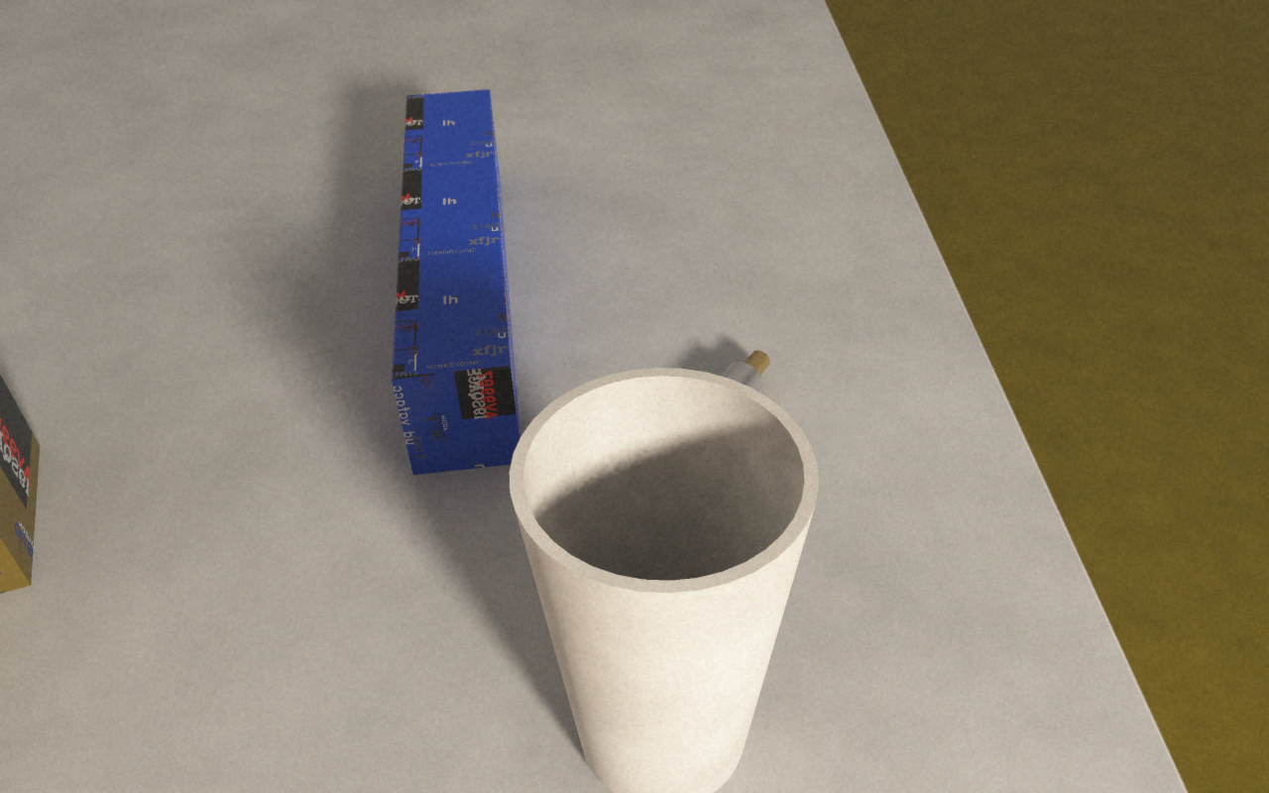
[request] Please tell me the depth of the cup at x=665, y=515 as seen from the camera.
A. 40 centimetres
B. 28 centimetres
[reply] B. 28 centimetres
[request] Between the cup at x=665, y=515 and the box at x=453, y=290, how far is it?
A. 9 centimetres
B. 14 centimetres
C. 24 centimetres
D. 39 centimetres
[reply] B. 14 centimetres
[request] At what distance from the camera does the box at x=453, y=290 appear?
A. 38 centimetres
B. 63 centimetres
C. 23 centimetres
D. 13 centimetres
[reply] A. 38 centimetres
